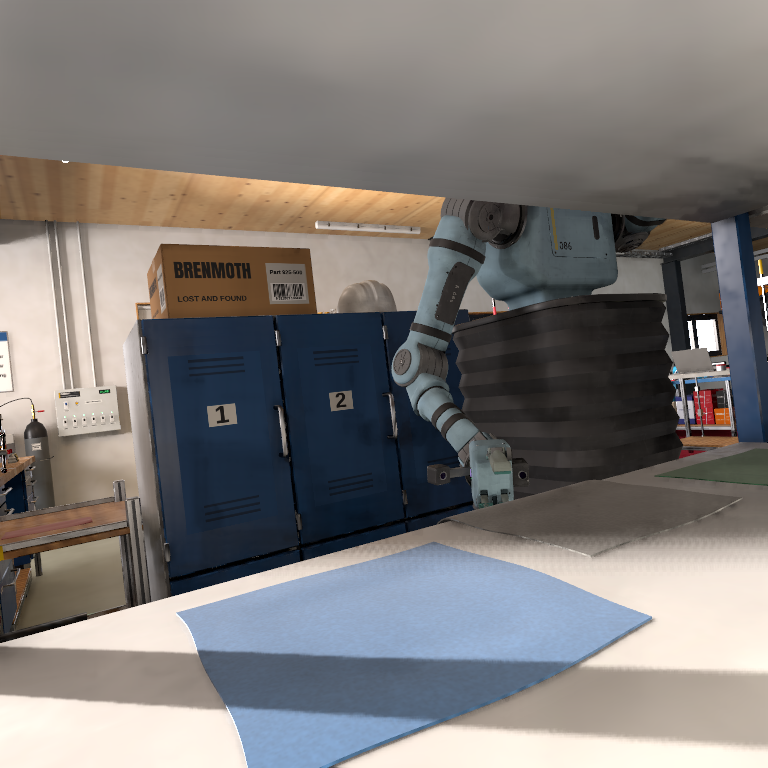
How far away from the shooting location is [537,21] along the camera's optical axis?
28.4 centimetres

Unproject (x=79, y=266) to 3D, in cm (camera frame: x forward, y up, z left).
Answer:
(608.7, 131.8, 341.6)

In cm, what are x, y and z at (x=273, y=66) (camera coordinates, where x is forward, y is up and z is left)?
(29.5, 17.3, 6.0)

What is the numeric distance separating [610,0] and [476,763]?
344 mm

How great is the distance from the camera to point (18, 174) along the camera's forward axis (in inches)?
189.83

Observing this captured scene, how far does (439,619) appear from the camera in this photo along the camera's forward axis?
0.29 meters

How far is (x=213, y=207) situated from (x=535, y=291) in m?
5.83

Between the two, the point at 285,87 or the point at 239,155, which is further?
the point at 239,155

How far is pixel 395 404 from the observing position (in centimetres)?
154.3

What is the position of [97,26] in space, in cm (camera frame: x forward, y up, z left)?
(25.1, 16.5, 13.2)

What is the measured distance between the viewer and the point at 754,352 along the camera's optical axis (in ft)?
2.42

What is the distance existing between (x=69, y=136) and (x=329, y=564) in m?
0.34

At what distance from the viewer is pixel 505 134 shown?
16.17 inches

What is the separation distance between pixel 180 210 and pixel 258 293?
5.32 m

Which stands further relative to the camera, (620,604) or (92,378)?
(92,378)

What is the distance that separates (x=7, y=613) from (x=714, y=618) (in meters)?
2.84

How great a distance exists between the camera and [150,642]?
31.1 cm

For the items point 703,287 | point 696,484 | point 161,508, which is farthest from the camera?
point 703,287

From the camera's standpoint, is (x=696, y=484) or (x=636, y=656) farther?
(x=696, y=484)

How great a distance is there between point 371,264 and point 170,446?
22.892 ft

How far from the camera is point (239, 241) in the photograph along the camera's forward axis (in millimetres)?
7006

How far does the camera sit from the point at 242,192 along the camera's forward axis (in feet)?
19.05

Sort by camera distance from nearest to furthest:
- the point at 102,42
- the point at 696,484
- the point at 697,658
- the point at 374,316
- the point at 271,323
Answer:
the point at 697,658 < the point at 102,42 < the point at 696,484 < the point at 271,323 < the point at 374,316
